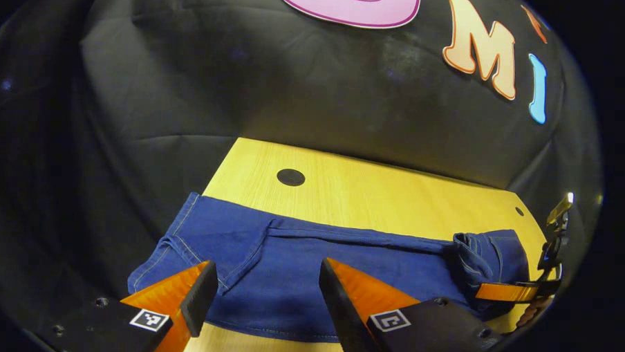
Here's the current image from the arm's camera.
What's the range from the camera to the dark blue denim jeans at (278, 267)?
~233 mm.
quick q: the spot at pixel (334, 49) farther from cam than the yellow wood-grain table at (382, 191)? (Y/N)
N.
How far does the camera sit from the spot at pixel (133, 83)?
~329 mm.
